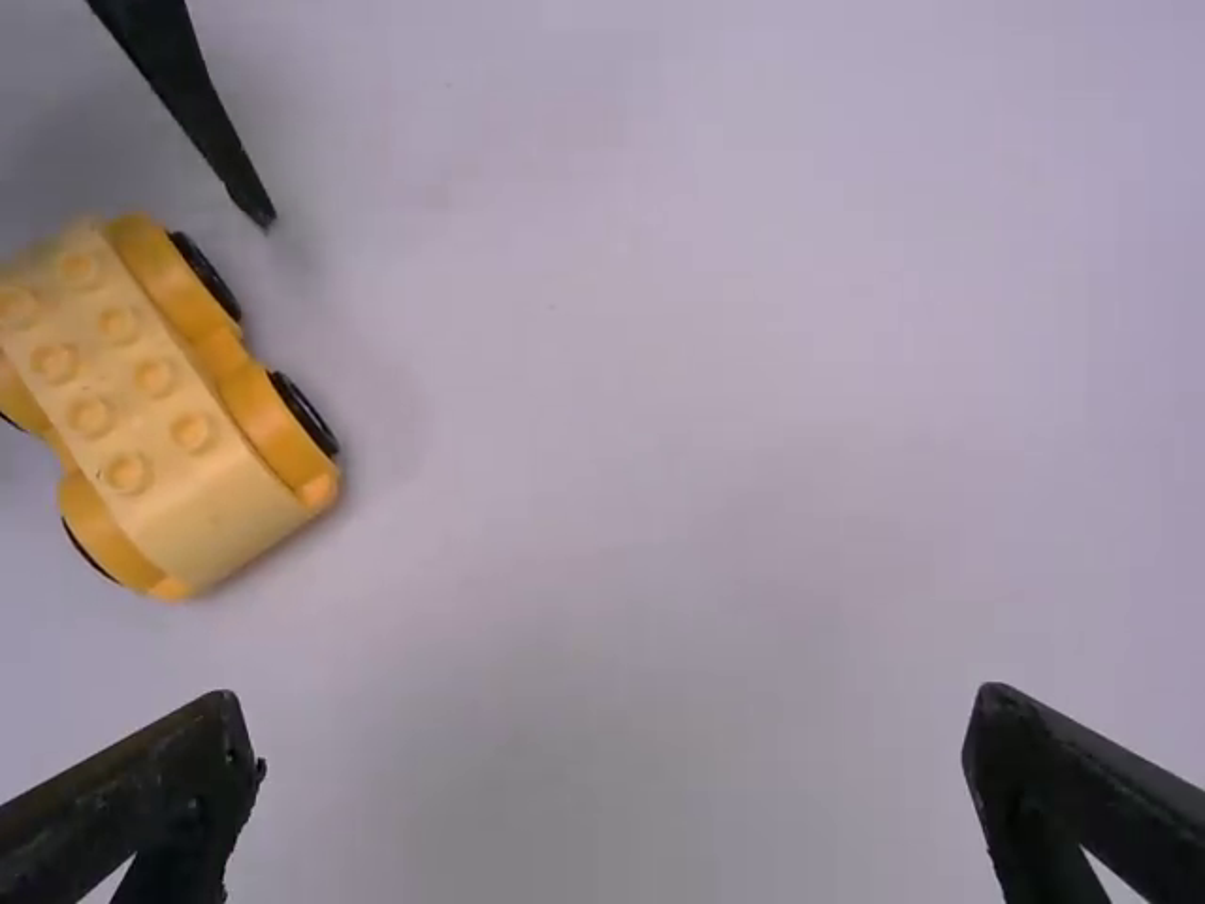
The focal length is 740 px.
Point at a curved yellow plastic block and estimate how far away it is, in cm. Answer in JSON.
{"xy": [194, 469], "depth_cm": 16.7}
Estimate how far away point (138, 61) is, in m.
0.15
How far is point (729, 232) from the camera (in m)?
0.24
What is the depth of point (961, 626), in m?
0.22
